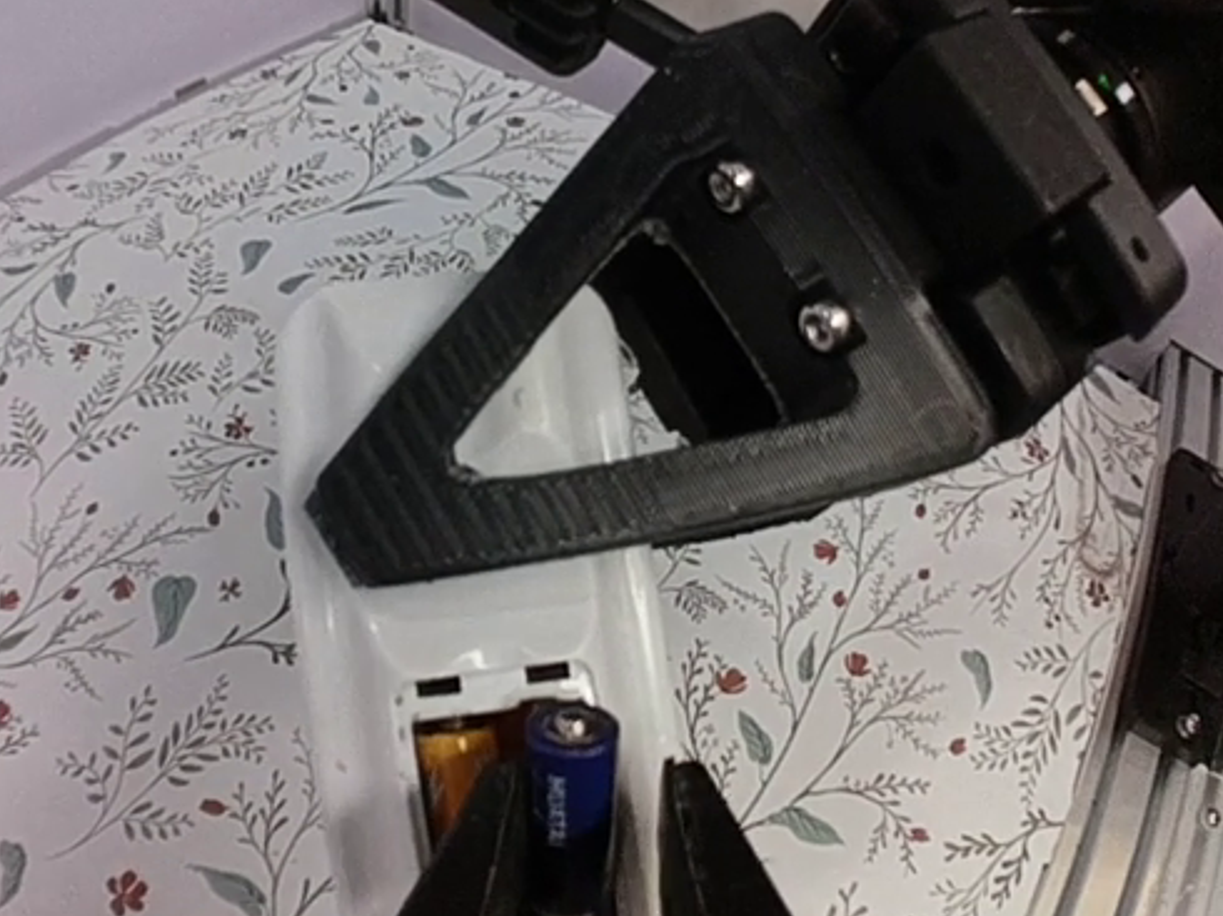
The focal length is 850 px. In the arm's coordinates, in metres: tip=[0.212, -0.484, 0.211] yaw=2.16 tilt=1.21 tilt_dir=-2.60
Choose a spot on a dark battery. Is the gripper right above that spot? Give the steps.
Dark battery: at (567, 777)
Where the gripper would land: (594, 802)
Error right in the image ≈ -0.005 m
Error up in the image ≈ 0.000 m
Image right, in the arm's axes = (cos(yaw), sin(yaw)) = (cos(2.16), sin(2.16)) = (-0.556, 0.831)
Image up, in the arm's axes = (-sin(yaw), cos(yaw)) = (-0.831, -0.556)
Move = error right × image right + error up × image up = -0.005 × (-0.556, 0.831) + 0.000 × (-0.831, -0.556) = (0.003, -0.004) m
New position = tip + move = (0.212, -0.484) + (0.003, -0.004) = (0.215, -0.488) m
Distance to move = √(0.003² + (-0.004)²) = 0.005 m
Lined up (within 0.02 m)? 0.005 < 0.02, so yes
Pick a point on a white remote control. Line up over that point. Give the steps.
White remote control: at (363, 627)
Where the gripper would land: (594, 802)
Error right in the image ≈ -0.029 m
Error up in the image ≈ 0.017 m
Image right, in the arm's axes = (cos(yaw), sin(yaw)) = (cos(2.16), sin(2.16)) = (-0.556, 0.831)
Image up, in the arm's axes = (-sin(yaw), cos(yaw)) = (-0.831, -0.556)
Move = error right × image right + error up × image up = -0.029 × (-0.556, 0.831) + 0.017 × (-0.831, -0.556) = (0.002, -0.034) m
New position = tip + move = (0.212, -0.484) + (0.002, -0.034) = (0.214, -0.518) m
Distance to move = √(0.002² + (-0.034)²) = 0.034 m
Lined up already (within 0.02 m)? 0.034 ≥ 0.02, so no
